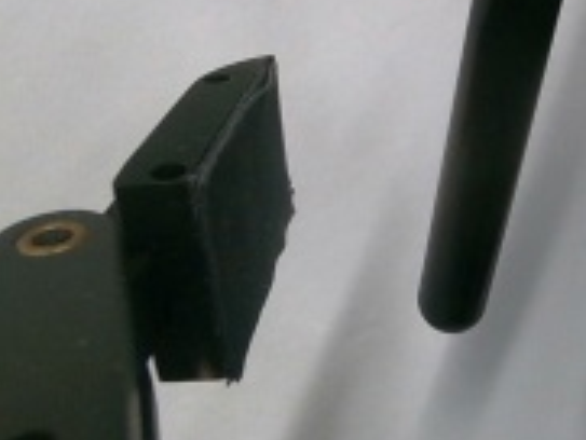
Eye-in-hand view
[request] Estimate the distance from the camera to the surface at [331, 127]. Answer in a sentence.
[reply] The depth is 17.6 centimeters.
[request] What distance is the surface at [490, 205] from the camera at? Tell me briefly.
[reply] 9.8 centimeters.
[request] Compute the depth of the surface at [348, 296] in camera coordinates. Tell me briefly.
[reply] 15.9 centimeters from the camera.
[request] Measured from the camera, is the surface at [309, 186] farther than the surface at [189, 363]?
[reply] Yes
